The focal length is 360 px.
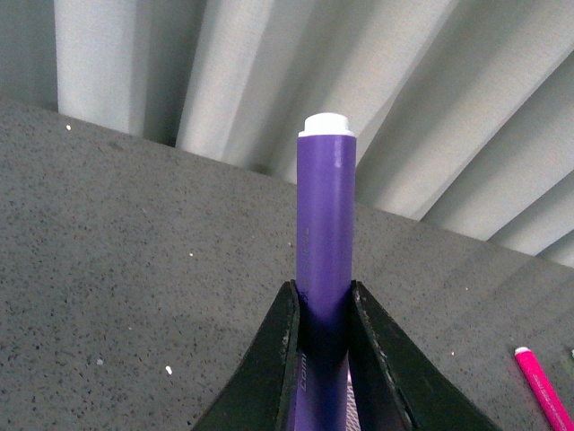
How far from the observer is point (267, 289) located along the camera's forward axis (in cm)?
29.5

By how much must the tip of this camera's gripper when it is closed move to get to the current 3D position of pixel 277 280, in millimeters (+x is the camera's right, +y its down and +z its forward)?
(-17, 30, 205)

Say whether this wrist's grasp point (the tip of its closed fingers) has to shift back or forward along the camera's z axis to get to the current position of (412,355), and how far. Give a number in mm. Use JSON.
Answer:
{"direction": "back", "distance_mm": 31}

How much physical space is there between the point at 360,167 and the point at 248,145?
0.152m

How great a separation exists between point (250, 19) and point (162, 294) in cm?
23.0

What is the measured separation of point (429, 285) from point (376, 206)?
0.132m

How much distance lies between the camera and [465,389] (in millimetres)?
305

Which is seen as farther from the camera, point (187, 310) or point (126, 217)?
point (126, 217)

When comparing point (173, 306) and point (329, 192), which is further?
point (173, 306)

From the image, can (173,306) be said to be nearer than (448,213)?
Yes

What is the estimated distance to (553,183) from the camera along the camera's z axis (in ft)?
1.455

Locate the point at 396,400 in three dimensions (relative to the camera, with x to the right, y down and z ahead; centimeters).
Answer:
(1.9, 3.1, 6.1)

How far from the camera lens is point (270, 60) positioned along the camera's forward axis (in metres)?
0.328

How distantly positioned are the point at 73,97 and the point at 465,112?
401 mm

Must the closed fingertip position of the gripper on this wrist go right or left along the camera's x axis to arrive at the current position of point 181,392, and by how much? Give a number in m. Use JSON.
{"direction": "left", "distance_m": 0.072}

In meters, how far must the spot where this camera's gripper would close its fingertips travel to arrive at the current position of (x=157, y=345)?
0.165

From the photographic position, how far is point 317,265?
0.089 m

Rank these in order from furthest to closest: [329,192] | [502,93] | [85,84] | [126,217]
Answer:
[502,93]
[85,84]
[126,217]
[329,192]

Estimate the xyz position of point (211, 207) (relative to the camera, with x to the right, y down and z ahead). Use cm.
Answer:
(-7.2, -1.2, 33.9)

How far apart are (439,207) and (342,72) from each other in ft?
0.843

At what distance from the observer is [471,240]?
508mm

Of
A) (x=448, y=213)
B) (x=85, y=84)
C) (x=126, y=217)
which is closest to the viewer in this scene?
(x=126, y=217)

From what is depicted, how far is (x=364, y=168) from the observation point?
0.462m

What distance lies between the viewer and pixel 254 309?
276 millimetres

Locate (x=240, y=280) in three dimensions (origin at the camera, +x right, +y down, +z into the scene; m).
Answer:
(-0.038, 0.049, 0.291)

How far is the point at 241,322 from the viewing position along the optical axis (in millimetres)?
263

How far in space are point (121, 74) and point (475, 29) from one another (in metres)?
0.341
